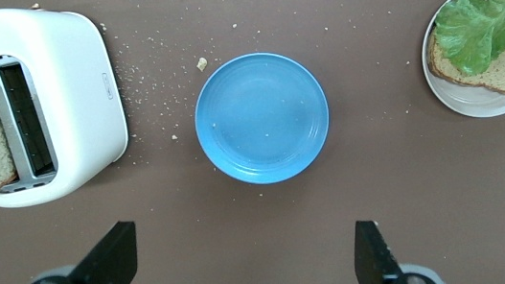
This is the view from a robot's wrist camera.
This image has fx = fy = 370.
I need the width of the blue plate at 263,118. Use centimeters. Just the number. 19.9
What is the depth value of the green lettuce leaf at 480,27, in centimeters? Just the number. 51.6
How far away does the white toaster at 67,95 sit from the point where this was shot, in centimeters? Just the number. 41.6
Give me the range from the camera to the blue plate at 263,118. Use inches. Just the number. 22.4
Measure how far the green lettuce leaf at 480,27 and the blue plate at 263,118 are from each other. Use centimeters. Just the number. 33.6
